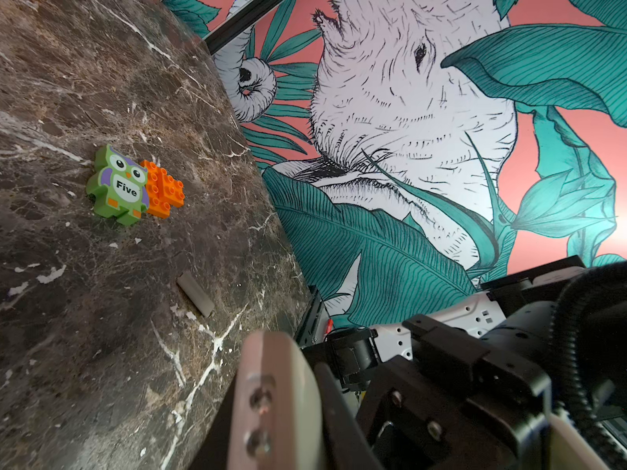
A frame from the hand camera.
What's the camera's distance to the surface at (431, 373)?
Approx. 150 mm.
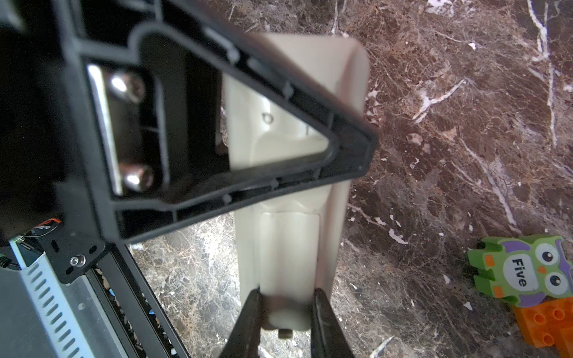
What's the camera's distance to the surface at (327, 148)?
Approx. 65 mm.
